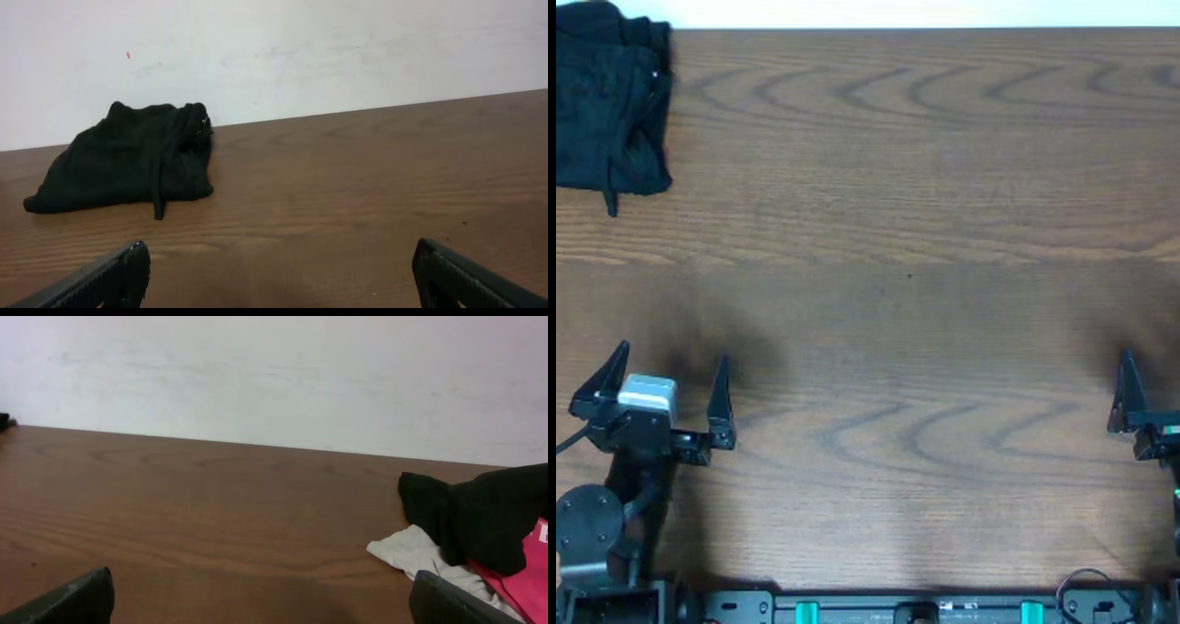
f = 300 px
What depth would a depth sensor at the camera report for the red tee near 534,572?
0.282m
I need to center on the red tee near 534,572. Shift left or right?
right
